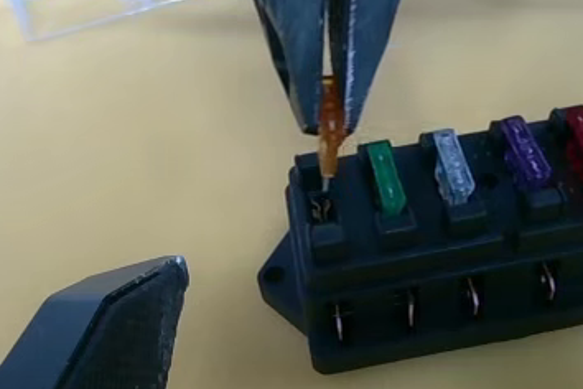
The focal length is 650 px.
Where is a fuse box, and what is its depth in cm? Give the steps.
Location: (450, 241)
Edges: (463, 135), (500, 338)
Apparent size = √((500 − 463)² + (338 − 135)²) = 206 px
Actual size ≈ 5.0 cm
Depth = focal length × actual size / apparent size = 650 × 5.0 / 206 = 15.8 cm
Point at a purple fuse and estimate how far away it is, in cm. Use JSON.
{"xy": [524, 155], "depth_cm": 14.8}
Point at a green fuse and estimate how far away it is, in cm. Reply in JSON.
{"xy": [381, 152], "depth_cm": 15.3}
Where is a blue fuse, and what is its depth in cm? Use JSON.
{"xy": [453, 177], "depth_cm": 14.5}
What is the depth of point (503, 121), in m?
0.16
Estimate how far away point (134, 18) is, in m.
0.26
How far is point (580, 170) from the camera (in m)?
0.15
